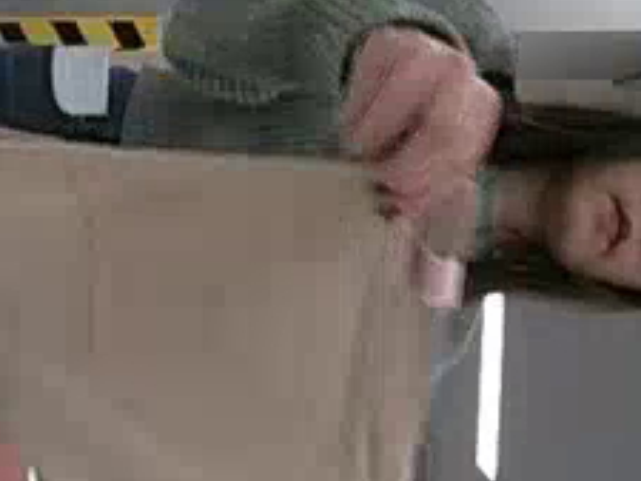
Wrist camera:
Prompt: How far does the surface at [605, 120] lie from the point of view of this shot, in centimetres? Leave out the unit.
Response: 63.4

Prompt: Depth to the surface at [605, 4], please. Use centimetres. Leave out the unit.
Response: 218.2

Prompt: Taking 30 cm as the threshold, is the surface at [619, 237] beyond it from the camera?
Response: Yes.

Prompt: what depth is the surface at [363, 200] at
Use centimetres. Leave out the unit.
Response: 32.1

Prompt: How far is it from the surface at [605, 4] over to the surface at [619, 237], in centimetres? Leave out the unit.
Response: 184.8

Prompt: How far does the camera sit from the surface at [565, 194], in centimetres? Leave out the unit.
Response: 63.9

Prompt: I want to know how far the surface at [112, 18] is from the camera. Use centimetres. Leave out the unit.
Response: 203.1

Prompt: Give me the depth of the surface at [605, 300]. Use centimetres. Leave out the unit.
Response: 67.4

